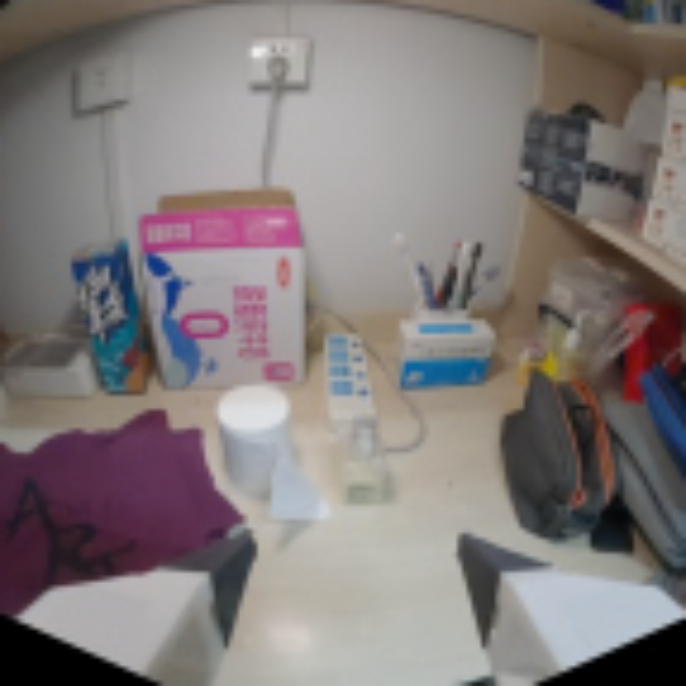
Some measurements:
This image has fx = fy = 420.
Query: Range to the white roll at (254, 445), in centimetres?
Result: 41.3 cm
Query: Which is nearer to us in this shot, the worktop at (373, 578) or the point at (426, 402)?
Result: The worktop at (373, 578)
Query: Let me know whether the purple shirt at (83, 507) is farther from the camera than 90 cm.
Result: No
